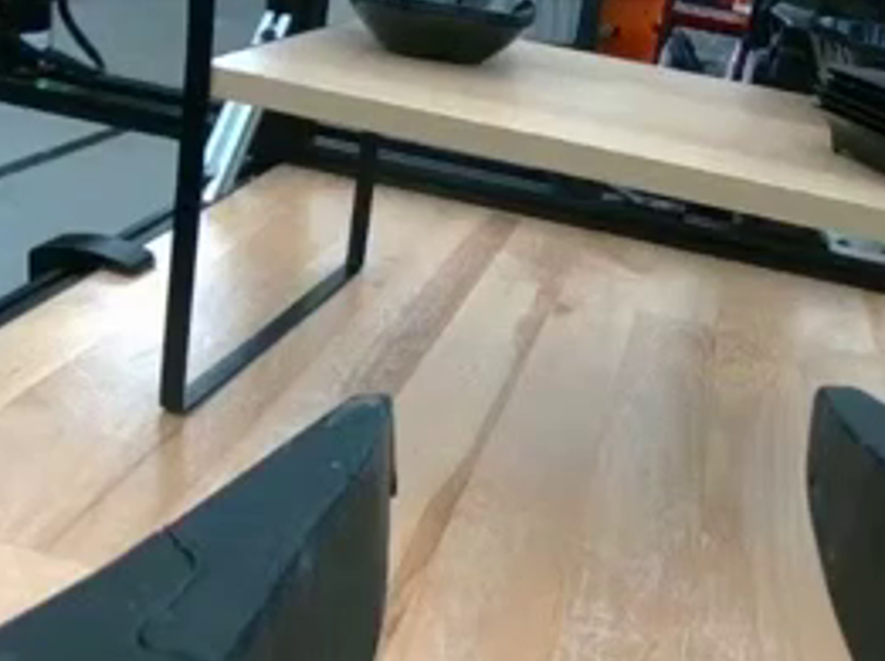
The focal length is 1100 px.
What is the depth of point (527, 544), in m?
0.407
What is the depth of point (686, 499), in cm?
45.3
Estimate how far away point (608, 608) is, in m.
0.376
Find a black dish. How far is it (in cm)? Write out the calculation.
Pixel: (439, 18)
Endpoints: (357, 9), (522, 28)
Span in the image = √((522 − 357)² + (28 − 9)²) = 166 px
Real span ≈ 7.2 cm
Depth = focal length × real span / span in the image = 1100 × 7.2 / 166 = 47.7 cm
